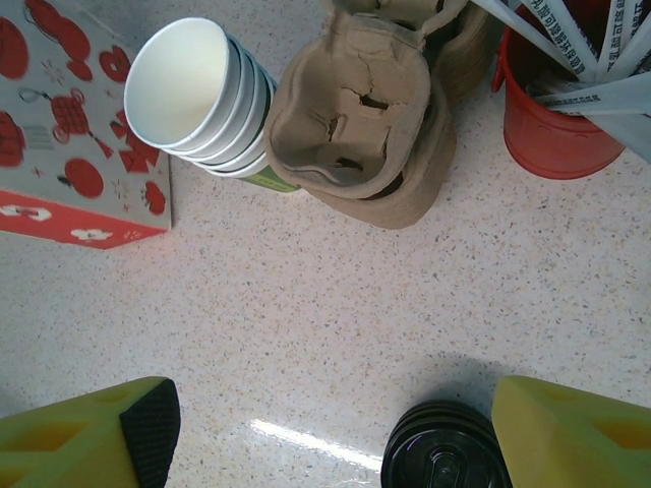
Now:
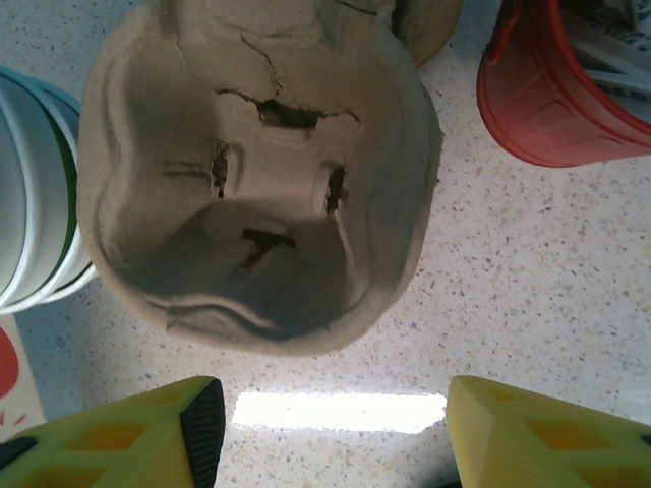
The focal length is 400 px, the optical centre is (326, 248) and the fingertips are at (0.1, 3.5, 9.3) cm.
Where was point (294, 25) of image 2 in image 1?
[381, 49]
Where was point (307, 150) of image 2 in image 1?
[380, 120]
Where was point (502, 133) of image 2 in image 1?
[516, 152]
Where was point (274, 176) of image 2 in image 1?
[359, 132]
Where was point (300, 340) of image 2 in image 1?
[351, 187]
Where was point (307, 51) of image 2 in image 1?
[385, 62]
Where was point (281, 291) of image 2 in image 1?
[348, 176]
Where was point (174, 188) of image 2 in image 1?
[309, 124]
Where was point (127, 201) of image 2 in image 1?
[288, 120]
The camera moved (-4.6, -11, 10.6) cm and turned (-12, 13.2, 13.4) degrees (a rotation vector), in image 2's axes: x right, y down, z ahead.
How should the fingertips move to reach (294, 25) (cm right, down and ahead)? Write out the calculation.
Match in image 1: (381, 49)
Lens distortion: small
Without the rotation = (381, 49) rotated by (12, -13.2, -13.4) degrees = (224, -69)
Shift in y = -69 - 25 = -94 px
Pixels from centre = -69 - 248 = -317 px
Depth = (focal length · move down - pixels from centre · move ahead) / shift = (400 · (-11) - (-317) · 10.6) / (-94) = (-4400 - (-3360.2)) / (-94) = -1039.8 / (-94) = 11.1 cm
Right of the camera = (x - centre x) · depth / focal length = (294 - 326) · 11.1 / 400 = -0.9 cm
Down from the camera = (y - centre y) · depth / focal length = (25 - 248) · 11.1 / 400 = -6.2 cm
From the fingertips = (right, down, depth) - fingertips = (-0.9, -6.2, 11.1) - (0.1, 3.5, 9.3) = (-1.0, -9.7, 1.8) cm
Between the fingers? no
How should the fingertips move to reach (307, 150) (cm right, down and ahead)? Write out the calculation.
Match in image 1: (380, 120)
Lens distortion: small
Without the rotation = (380, 120) rotated by (12, -13.2, -13.4) degrees = (244, 20)
Shift in y = 20 - 150 = -130 px
Pixels from centre = 20 - 248 = -228 px
Depth = (focal length · move down - pixels from centre · move ahead) / shift = (400 · (-11) - (-228) · 10.6) / (-130) = (-4400 - (-2416.8)) / (-130) = -1983.2 / (-130) = 15.3 cm
Right of the camera = (x - centre x) · depth / focal length = (307 - 326) · 15.3 / 400 = -0.7 cm
Down from the camera = (y - centre y) · depth / focal length = (150 - 248) · 15.3 / 400 = -3.7 cm
From the fingertips = (right, down, depth) - fingertips = (-0.7, -3.7, 15.3) - (0.1, 3.5, 9.3) = (-0.8, -7.2, 6.0) cm
Between the fingers? no
